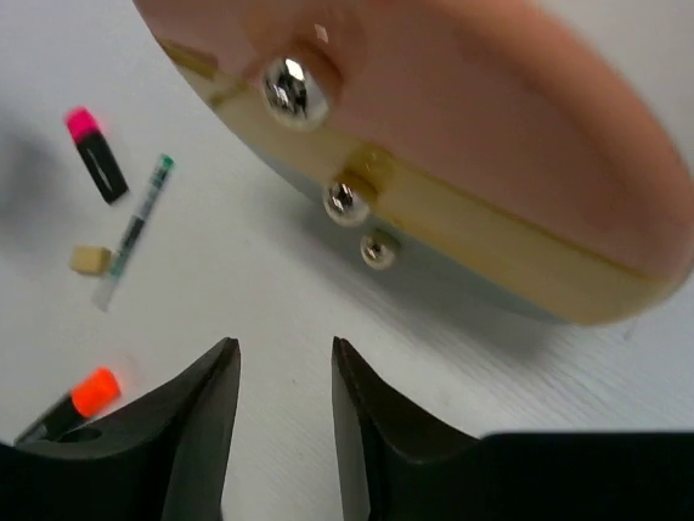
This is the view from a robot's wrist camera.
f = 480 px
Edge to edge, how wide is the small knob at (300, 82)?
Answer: 2.1 centimeters
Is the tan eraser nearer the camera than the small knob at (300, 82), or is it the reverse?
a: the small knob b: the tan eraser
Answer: a
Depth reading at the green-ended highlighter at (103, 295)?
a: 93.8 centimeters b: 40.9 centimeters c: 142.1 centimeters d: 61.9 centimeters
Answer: b
